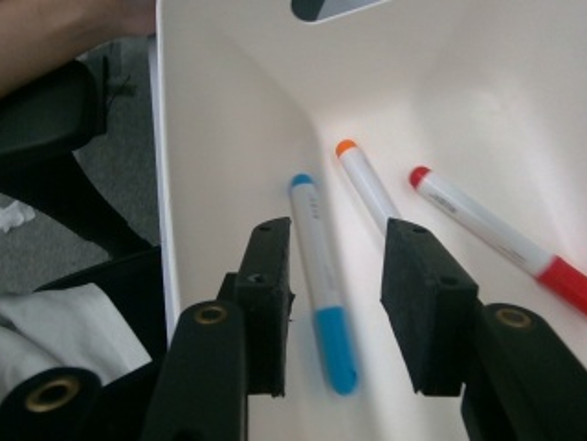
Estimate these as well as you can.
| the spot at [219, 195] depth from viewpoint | 0.153 metres |
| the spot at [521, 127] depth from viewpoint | 0.243 metres |
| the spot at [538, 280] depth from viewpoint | 0.213 metres |
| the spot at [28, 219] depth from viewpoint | 1.168 metres |
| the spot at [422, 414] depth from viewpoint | 0.213 metres |
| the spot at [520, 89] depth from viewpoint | 0.240 metres |
